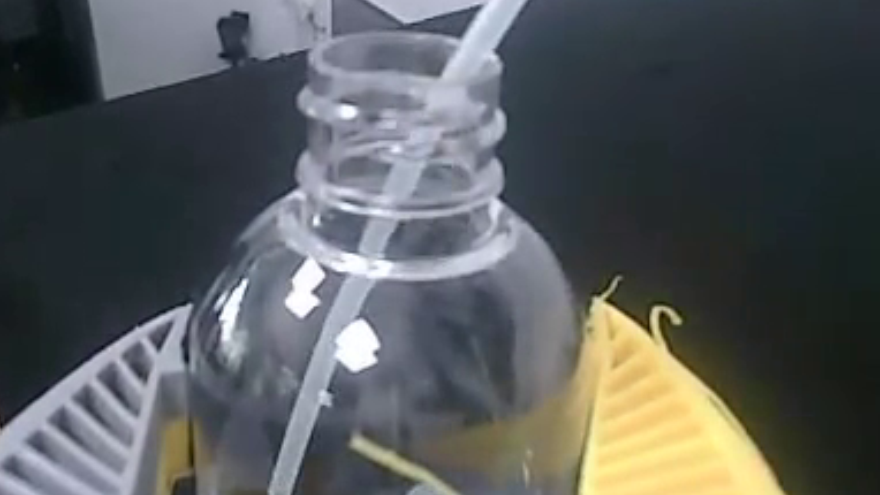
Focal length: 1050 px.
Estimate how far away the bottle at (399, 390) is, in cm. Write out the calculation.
Physical span ≈ 4.2 cm
Opposite edges: (190, 390), (586, 390)
Span in the image = 586 − 190 = 396 px
Distance from the camera = focal length × physical span / span in the image = 1050 × 4.2 / 396 = 11.1 cm
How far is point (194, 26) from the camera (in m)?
1.89
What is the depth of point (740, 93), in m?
0.51
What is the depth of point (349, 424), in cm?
10.2
